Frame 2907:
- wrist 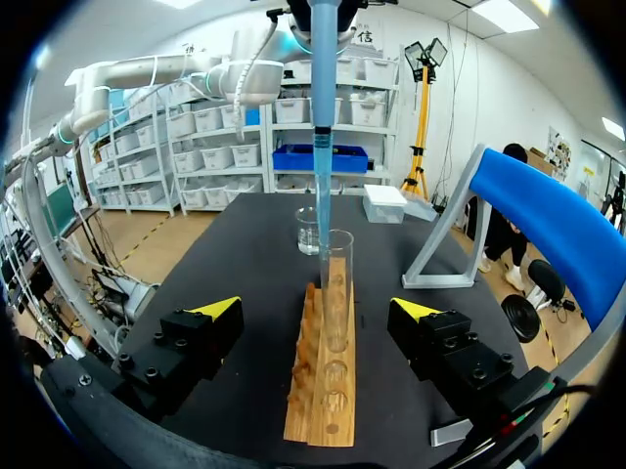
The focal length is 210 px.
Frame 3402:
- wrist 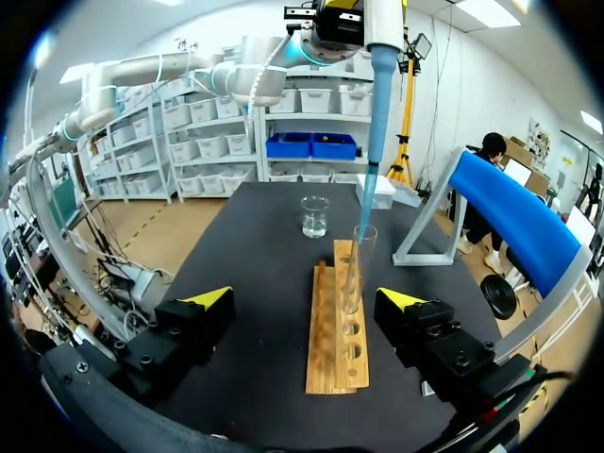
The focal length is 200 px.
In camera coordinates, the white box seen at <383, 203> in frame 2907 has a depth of 52 centimetres.
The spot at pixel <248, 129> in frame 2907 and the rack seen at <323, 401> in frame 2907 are 196 centimetres apart.
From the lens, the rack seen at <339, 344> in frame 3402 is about 19 centimetres away.
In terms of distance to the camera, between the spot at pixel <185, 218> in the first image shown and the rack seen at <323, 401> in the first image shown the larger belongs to the spot at pixel <185, 218> in the first image shown.
